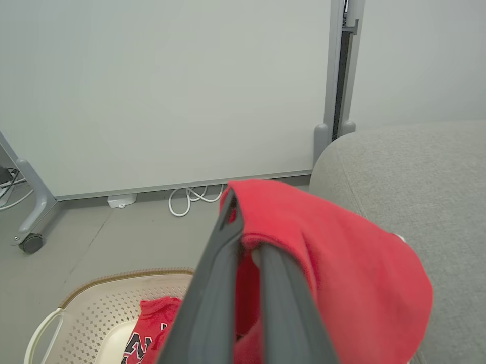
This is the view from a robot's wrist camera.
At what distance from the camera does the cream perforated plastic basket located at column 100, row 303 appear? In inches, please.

20.1 inches

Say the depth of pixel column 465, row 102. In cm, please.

66.4 centimetres

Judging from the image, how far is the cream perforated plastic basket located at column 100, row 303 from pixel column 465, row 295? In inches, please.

23.4 inches

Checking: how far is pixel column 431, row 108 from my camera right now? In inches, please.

26.9 inches

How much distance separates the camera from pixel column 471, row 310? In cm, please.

18.5 centimetres

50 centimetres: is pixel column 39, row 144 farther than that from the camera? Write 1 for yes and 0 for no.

1

